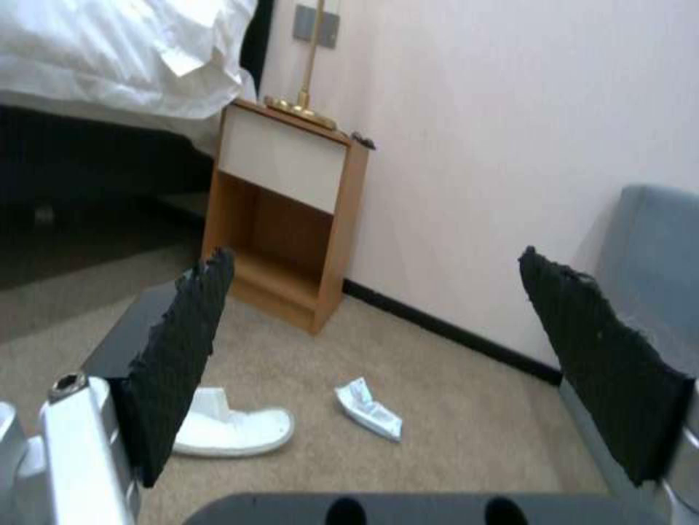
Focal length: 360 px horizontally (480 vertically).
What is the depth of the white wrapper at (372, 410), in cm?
74.6
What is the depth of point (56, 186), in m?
0.70
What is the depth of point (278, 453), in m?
0.63
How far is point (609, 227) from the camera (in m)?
1.18
